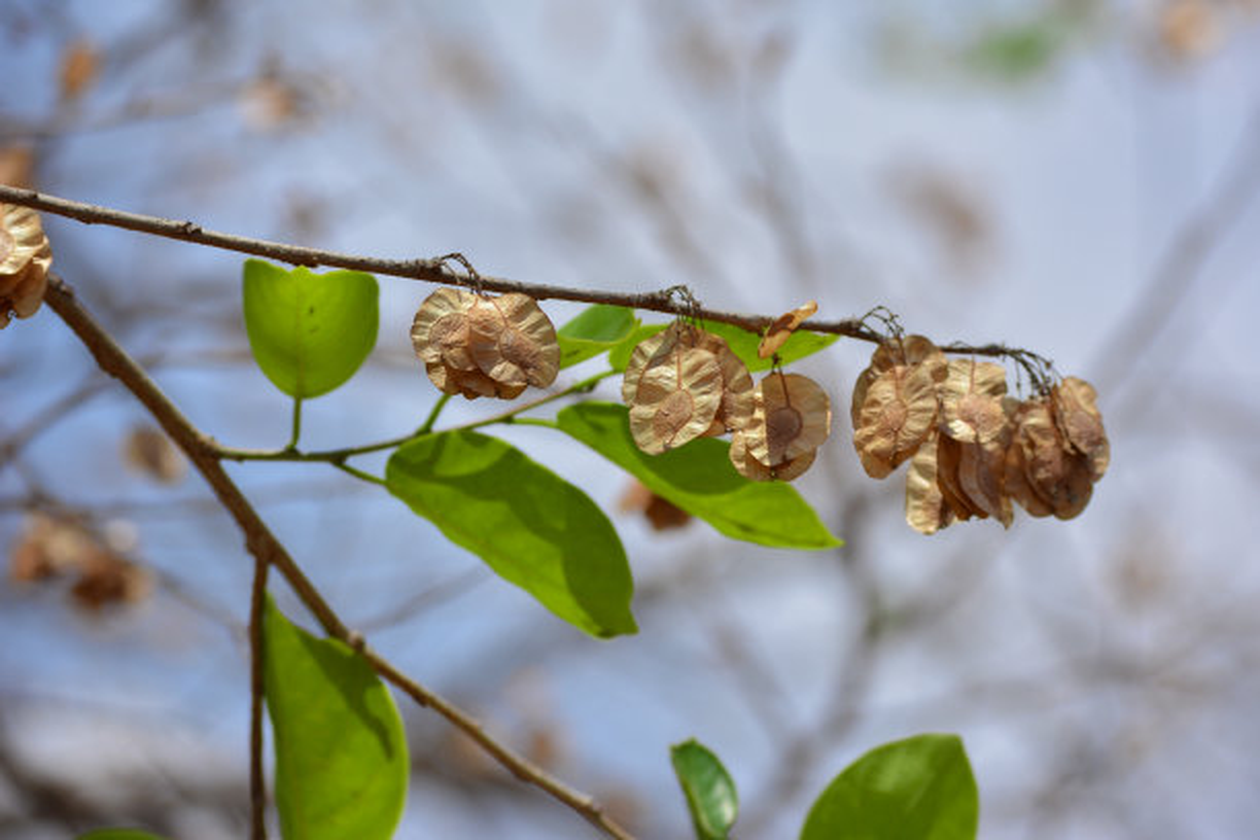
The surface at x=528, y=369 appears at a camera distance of 37 centimetres.
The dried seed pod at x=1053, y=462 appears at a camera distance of 38 centimetres.
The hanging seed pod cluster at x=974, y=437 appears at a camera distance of 37 centimetres.
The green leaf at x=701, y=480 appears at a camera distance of 43 centimetres.
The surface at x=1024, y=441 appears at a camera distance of 38 centimetres.
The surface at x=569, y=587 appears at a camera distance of 42 centimetres.
